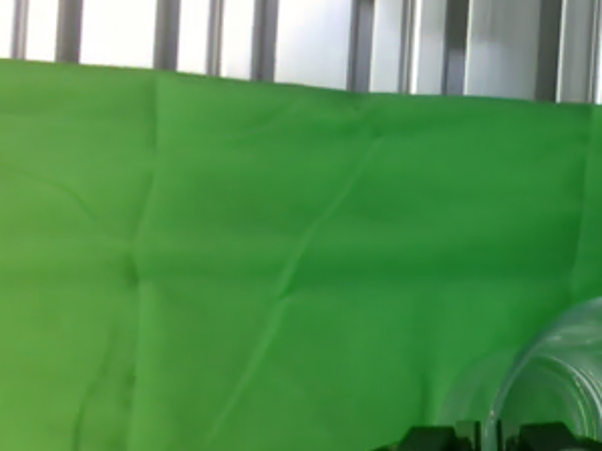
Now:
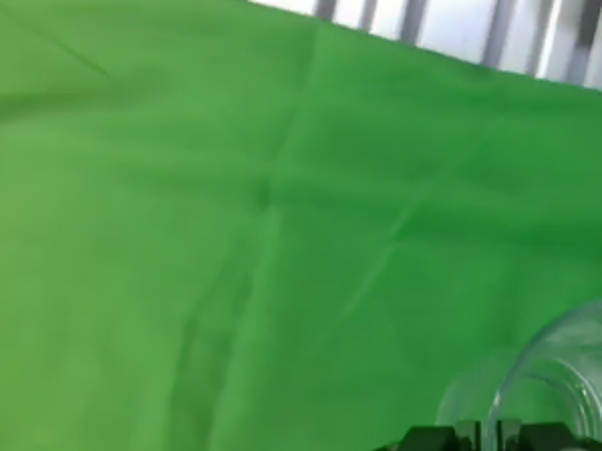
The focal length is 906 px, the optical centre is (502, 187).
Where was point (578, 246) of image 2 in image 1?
[484, 267]
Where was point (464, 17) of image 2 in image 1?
[319, 42]
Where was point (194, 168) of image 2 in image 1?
[50, 256]
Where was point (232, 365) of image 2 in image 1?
out of view
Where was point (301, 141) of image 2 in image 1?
[163, 207]
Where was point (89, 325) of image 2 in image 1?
out of view
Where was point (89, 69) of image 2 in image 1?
out of view
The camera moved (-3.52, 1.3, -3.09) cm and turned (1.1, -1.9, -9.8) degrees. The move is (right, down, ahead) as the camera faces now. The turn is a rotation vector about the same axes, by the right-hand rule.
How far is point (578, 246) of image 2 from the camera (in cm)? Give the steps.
Same point in image 1: (484, 267)
Lens distortion: small
With the camera's turn undone = (484, 267) rotated by (-1.1, 1.9, 9.8) degrees = (499, 283)
Shift in x = 499 - 578 = -79 px
Pixels from centre = 499 - 502 = -3 px
Depth = (focal length · move right - pixels from centre · move ahead) / shift = (906 · (-3.52) - (-3) · (-3.09)) / (-79) = (-3189.12 - 9.27) / (-79) = -3198.39 / (-79) = 40.5 cm
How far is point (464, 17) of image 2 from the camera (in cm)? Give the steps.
Same point in image 1: (319, 42)
Lens distortion: small
With the camera's turn undone = (319, 42) rotated by (-1.1, 1.9, 9.8) degrees = (376, 34)
Shift in x = 376 - 464 = -88 px
Pixels from centre = 376 - 502 = -126 px
Depth = (focal length · move right - pixels from centre · move ahead) / shift = (906 · (-3.52) - (-126) · (-3.09)) / (-88) = (-3189.12 - 389.34) / (-88) = -3578.46 / (-88) = 40.7 cm
